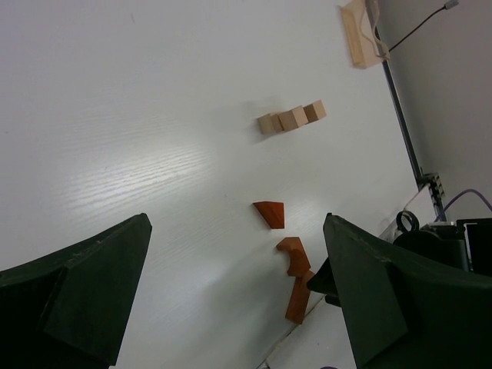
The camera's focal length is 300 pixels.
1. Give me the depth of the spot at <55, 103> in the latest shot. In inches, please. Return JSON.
{"answer_in": 12.5}
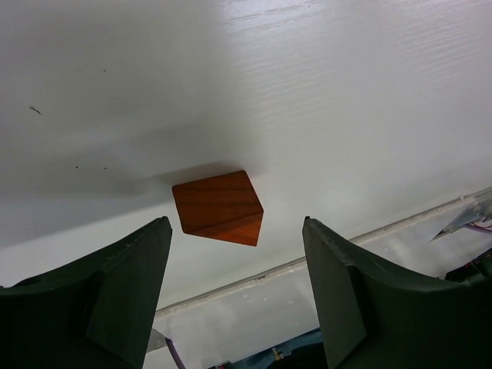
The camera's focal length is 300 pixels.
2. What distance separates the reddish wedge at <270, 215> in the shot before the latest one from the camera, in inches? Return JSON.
{"answer_in": 18.9}
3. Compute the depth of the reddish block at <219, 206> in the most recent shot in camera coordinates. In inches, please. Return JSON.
{"answer_in": 6.0}
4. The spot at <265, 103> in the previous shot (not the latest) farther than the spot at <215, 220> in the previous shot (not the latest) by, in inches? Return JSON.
{"answer_in": 4.1}
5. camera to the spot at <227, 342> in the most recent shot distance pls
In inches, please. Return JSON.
{"answer_in": 20.9}
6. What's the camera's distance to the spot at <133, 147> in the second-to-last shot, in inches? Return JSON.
{"answer_in": 14.4}
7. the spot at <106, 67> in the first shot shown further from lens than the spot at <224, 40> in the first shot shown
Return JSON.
{"answer": false}
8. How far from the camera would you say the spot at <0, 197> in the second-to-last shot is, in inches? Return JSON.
{"answer_in": 10.9}
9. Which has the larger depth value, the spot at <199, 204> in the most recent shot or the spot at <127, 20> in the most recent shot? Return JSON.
{"answer": "spot at <199, 204> in the most recent shot"}
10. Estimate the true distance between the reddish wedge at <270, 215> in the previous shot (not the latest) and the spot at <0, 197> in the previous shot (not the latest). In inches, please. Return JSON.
{"answer_in": 13.2}
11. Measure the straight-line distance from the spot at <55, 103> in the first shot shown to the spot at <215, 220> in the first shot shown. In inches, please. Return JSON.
{"answer_in": 9.4}
